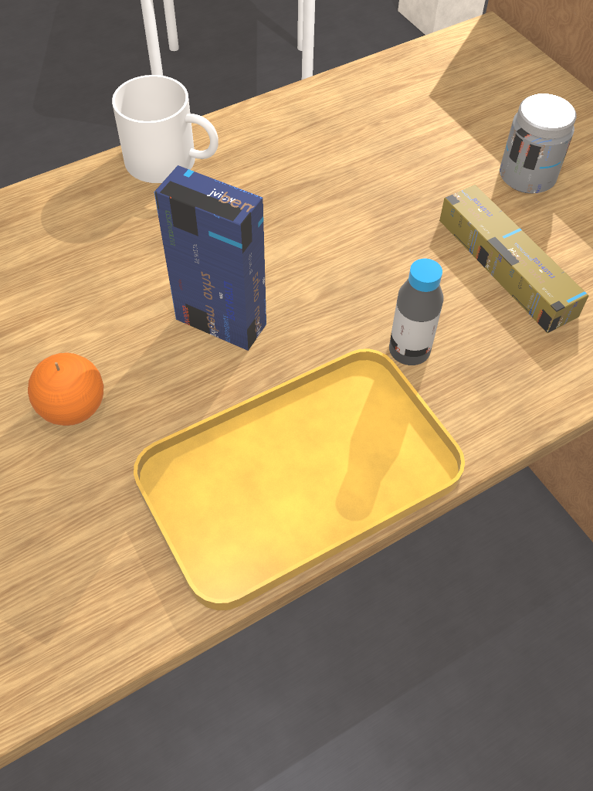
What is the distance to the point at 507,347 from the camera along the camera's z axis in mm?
874

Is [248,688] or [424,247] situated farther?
[248,688]

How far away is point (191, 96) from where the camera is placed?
233.6 cm

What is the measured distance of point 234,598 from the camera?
2.298 feet

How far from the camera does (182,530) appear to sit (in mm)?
750

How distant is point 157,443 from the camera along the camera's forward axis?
0.783m

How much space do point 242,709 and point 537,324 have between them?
2.898ft

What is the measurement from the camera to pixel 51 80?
2.367 metres

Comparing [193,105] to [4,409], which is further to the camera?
[193,105]

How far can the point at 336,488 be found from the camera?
30.53 inches

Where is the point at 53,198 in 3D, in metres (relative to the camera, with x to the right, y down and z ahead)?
(-0.290, -0.234, 0.988)

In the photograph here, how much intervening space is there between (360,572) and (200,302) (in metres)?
0.865

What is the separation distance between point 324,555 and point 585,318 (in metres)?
0.402

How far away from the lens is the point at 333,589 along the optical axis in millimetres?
1540

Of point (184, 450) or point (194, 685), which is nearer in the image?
point (184, 450)

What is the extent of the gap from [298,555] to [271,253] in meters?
0.368

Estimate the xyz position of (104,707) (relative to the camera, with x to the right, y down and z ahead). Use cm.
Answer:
(-16.0, 25.9, 69.0)
